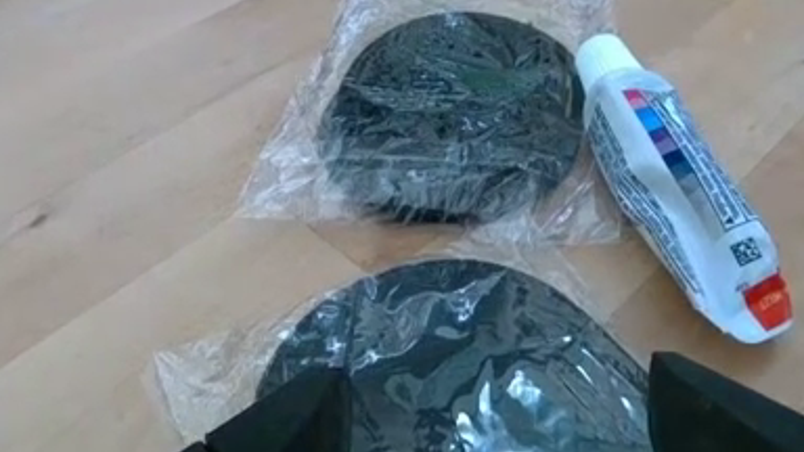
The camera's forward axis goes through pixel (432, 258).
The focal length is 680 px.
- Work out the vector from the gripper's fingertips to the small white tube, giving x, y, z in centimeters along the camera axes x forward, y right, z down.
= (3.6, 4.2, -3.4)
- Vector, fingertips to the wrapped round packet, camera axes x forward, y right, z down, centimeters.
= (1.7, -0.2, 1.1)
